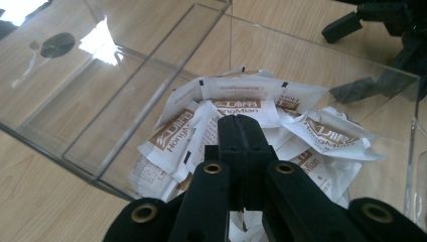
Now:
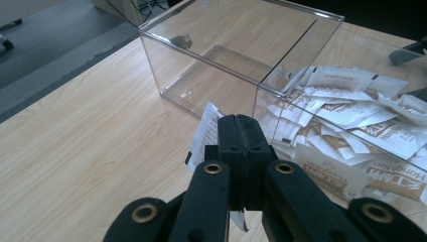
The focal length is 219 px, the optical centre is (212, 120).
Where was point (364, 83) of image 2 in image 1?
[274, 91]
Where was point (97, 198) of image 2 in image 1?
out of view
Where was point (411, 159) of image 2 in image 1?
hidden
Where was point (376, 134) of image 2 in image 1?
hidden
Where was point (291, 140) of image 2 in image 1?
hidden
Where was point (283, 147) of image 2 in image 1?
hidden
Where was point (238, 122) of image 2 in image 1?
on the gripper
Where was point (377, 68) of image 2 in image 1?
[290, 67]
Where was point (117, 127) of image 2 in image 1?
out of view
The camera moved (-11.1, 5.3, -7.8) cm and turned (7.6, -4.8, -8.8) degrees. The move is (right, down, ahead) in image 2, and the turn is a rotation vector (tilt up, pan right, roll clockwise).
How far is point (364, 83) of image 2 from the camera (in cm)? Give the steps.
Match in image 1: (274, 91)
Lens distortion: small
Without the rotation = (274, 91) rotated by (-7.6, 4.8, 8.8) degrees = (295, 131)
Shift in x = 295 - 364 = -69 px
Pixels from centre = 295 - 212 = 83 px
Depth = (focal length * move right - pixels from centre * move ahead) / shift = (219 * (-11.1) - 83 * (-7.8)) / (-69) = (-2430.9 - (-647.4)) / (-69) = -1783.5 / (-69) = 25.8 cm
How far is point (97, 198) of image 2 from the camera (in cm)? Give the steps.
Match in image 1: out of view, so can't triangulate
Depth by eye ≈ 24.3 cm
